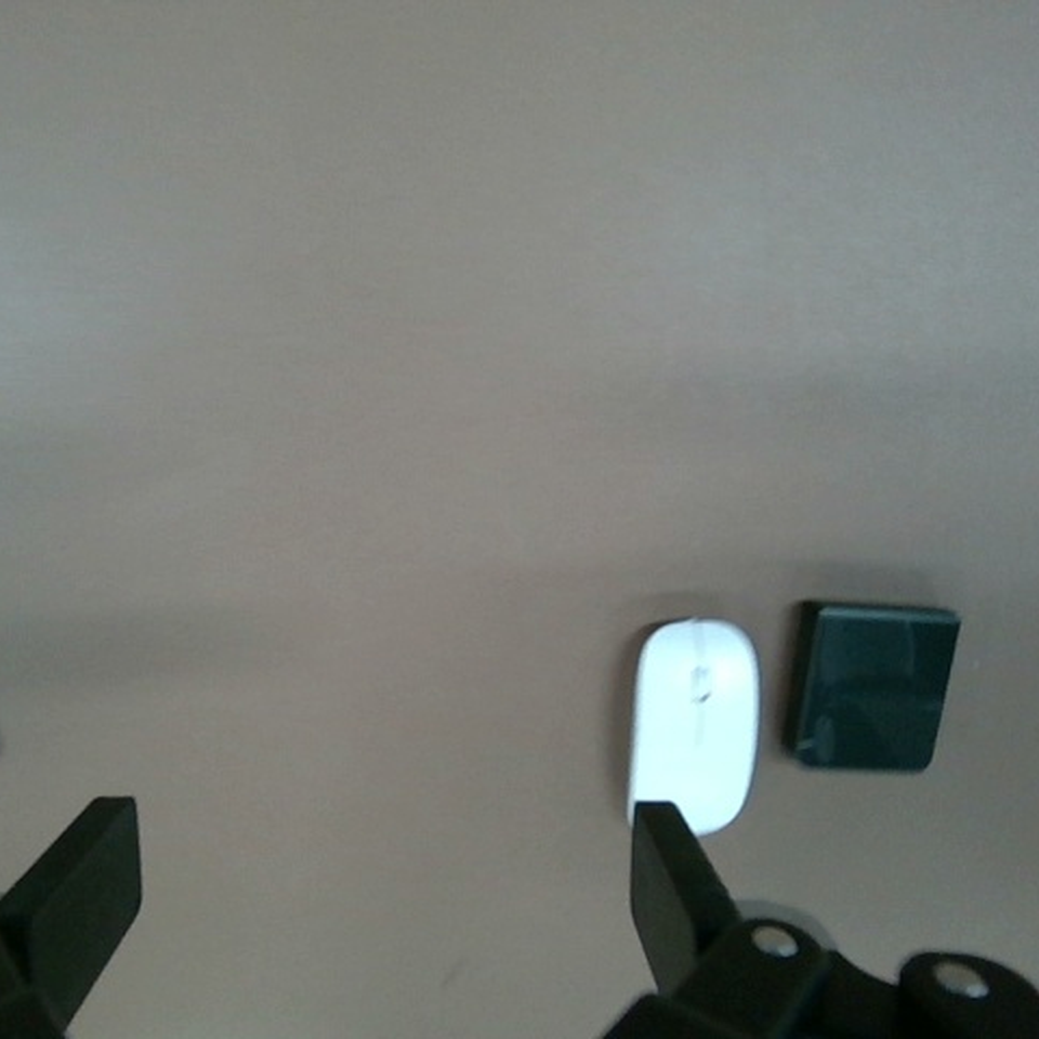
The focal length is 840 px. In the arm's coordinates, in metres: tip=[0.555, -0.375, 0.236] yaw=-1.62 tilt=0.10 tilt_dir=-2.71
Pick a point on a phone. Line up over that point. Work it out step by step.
Phone: at (875, 685)
Spot straight below the gripper: (391, 572)
Error right in the picture ≈ 0.233 m
Error up in the picture ≈ -0.060 m
Picture right, in the arm's axes = (cos(yaw), sin(yaw)) = (cos(-1.62), sin(-1.62)) = (-0.049, -0.999)
Picture up, in the arm's axes = (-sin(yaw), cos(yaw)) = (0.999, -0.049)
Move = error right × picture right + error up × picture up = 0.233 × (-0.049, -0.999) + (-0.060) × (0.999, -0.049) = (-0.071, -0.230) m
Target = tip + move = (0.555, -0.375) + (-0.071, -0.230) = (0.484, -0.605) m
Length of the move = √((-0.071)² + (-0.230)²) = 0.241 m
Already lined up (within 0.02 m)? 0.241 ≥ 0.02, so no
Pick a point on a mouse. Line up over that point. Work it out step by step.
Mouse: at (691, 726)
Spot straight below the gripper: (391, 572)
Error right in the picture ≈ 0.139 m
Error up in the picture ≈ -0.071 m
Picture right, in the arm's axes = (cos(yaw), sin(yaw)) = (cos(-1.62), sin(-1.62)) = (-0.049, -0.999)
Picture up, in the arm's axes = (-sin(yaw), cos(yaw)) = (0.999, -0.049)
Move = error right × picture right + error up × picture up = 0.139 × (-0.049, -0.999) + (-0.071) × (0.999, -0.049) = (-0.078, -0.135) m
Target = tip + move = (0.555, -0.375) + (-0.078, -0.135) = (0.477, -0.510) m
Length of the move = √((-0.078)² + (-0.135)²) = 0.156 m
Already lined up (within 0.02 m)? 0.156 ≥ 0.02, so no
